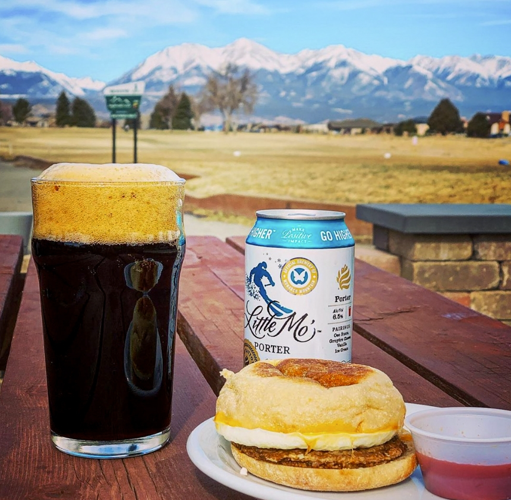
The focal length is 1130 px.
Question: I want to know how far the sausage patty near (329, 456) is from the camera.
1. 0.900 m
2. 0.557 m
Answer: 2.

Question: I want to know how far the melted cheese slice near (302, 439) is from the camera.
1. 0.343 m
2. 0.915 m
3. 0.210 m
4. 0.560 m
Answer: 4.

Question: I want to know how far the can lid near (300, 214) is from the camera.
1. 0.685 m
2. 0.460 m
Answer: 1.

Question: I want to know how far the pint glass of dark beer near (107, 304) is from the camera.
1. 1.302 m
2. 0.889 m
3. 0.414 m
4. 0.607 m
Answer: 4.

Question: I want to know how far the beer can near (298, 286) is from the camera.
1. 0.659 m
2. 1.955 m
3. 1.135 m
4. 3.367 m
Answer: 1.

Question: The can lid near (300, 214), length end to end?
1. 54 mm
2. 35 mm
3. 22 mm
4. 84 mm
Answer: 1.

